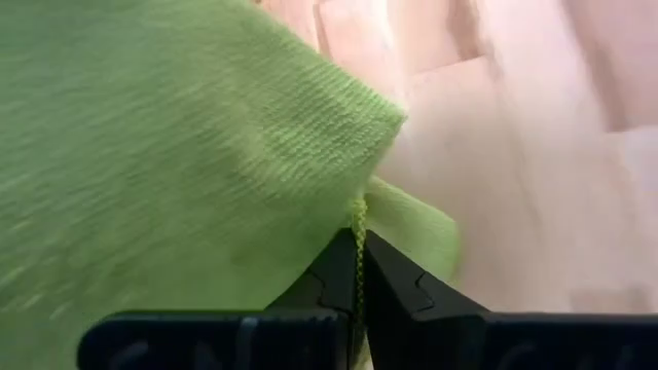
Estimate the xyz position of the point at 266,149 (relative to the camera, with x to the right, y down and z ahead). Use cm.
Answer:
(-2.3, -1.4, 11.8)

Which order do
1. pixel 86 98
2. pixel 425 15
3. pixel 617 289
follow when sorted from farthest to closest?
pixel 425 15 → pixel 617 289 → pixel 86 98

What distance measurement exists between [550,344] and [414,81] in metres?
0.18

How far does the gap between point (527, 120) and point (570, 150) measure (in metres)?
0.03

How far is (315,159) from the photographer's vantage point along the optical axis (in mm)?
119

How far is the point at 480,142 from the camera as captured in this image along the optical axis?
0.18 meters

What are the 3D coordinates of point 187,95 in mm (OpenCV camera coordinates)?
(-50, -32, 115)

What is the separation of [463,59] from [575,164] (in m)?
0.08

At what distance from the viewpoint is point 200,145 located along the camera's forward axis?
0.12m

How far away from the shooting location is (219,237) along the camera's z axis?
0.12 metres

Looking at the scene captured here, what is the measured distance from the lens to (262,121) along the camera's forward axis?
119 mm

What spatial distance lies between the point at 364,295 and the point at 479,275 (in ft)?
0.33

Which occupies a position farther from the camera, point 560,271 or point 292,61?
point 560,271

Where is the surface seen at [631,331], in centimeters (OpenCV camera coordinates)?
(3.2, 1.5, 3.5)

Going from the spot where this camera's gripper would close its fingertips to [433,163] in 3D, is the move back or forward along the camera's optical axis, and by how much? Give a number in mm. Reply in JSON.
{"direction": "forward", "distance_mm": 72}

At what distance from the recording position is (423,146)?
0.605ft

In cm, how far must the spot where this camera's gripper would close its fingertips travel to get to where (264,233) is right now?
3.6

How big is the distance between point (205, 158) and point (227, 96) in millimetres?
23

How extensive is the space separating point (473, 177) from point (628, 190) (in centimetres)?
7.1

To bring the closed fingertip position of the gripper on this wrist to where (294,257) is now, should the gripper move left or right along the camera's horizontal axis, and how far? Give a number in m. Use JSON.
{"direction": "left", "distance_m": 0.024}

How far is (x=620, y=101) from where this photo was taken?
16.6 centimetres

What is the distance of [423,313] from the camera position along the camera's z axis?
5.7cm

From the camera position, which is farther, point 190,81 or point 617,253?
point 617,253

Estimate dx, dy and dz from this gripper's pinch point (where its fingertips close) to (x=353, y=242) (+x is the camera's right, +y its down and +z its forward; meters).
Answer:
(-0.004, -0.004, -0.016)

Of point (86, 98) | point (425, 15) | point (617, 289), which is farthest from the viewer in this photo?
point (425, 15)

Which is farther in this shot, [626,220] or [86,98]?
[626,220]

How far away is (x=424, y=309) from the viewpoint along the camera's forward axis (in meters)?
0.06
